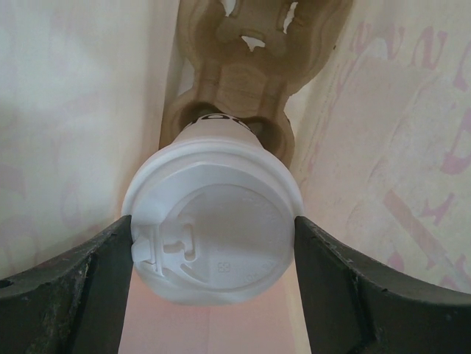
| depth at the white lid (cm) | 13 |
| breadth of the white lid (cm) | 8 |
